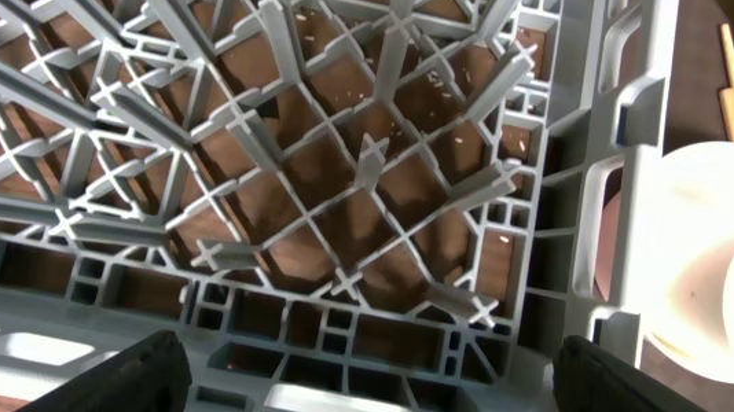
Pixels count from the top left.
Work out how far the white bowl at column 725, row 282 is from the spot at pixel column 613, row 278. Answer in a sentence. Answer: From the white bowl at column 725, row 282 to the spot at pixel column 613, row 278 it is 2.0 in.
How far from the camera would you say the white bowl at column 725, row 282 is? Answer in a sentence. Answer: Measured from the camera, the white bowl at column 725, row 282 is 7.1 in away.
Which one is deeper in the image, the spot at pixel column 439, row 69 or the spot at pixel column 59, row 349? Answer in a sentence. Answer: Between the spot at pixel column 59, row 349 and the spot at pixel column 439, row 69, the object deeper in the scene is the spot at pixel column 439, row 69.
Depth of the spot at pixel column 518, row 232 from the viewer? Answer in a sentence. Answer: The spot at pixel column 518, row 232 is at a depth of 9.9 in.
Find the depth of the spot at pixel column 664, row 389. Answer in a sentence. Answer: The z-distance from the camera to the spot at pixel column 664, row 389 is 2.7 in.
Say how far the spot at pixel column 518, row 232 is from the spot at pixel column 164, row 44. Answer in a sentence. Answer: A string stretched from the spot at pixel column 518, row 232 to the spot at pixel column 164, row 44 would measure 9.0 in.
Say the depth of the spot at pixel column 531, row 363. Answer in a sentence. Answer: The z-distance from the camera to the spot at pixel column 531, row 363 is 8.7 in.
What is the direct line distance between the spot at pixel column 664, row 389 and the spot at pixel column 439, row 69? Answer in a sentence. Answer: The real-world distance between the spot at pixel column 664, row 389 and the spot at pixel column 439, row 69 is approximately 8.8 in.
